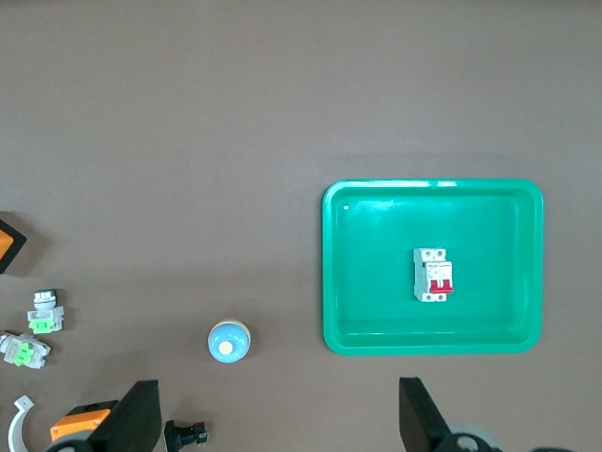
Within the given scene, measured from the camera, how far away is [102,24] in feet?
2.037

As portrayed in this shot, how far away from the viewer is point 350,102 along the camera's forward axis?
625 millimetres

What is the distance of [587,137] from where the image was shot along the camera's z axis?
24.74 inches

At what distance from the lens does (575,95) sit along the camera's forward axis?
2.057 feet

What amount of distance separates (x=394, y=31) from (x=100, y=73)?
0.451 m

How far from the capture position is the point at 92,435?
11.4 cm

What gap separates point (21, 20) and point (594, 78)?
878mm

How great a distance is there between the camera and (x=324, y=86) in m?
0.625

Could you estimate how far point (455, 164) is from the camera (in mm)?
628

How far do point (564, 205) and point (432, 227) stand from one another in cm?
21.3

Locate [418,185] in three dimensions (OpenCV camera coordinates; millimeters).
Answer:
(176, -60, 607)

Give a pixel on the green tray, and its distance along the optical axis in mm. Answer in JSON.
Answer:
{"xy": [429, 344], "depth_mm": 612}

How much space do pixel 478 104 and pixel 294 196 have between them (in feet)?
1.040

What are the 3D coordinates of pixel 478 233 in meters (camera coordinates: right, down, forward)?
(0.277, 0.013, 0.630)

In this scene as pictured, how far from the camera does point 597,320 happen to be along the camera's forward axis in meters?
0.633
